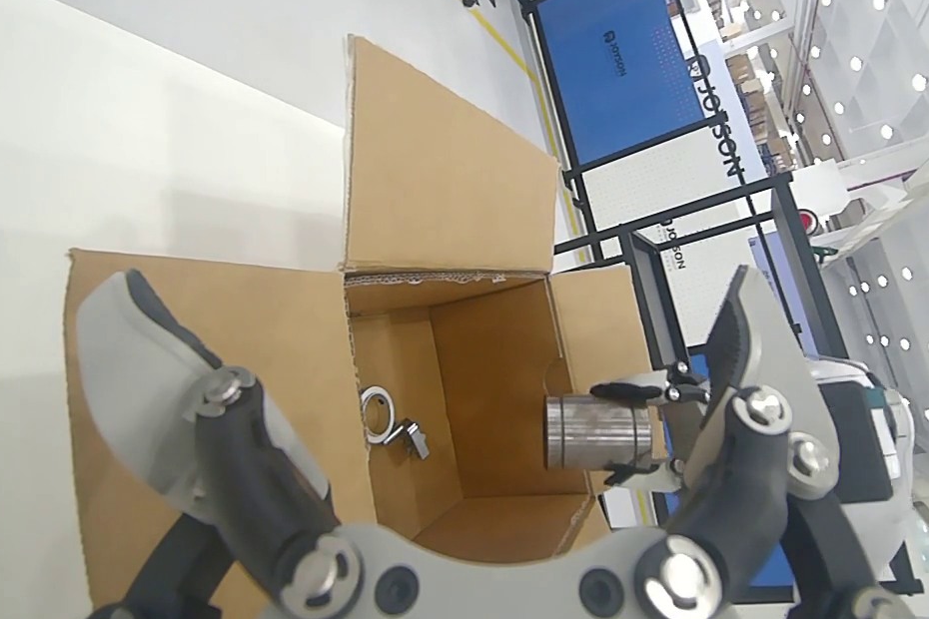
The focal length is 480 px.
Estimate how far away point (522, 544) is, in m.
0.39
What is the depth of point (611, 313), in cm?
56.2
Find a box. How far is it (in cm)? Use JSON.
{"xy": [497, 334], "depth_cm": 52.8}
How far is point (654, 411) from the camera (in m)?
0.37
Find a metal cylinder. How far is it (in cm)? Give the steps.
Position in the image: (586, 433)
Opposite edges: (544, 432), (651, 432)
Apparent size = 651 - 544 = 107 px
Physical size: about 7.1 cm
Depth = focal length * physical size / apparent size = 480 * 7.1 / 107 = 31.9 cm
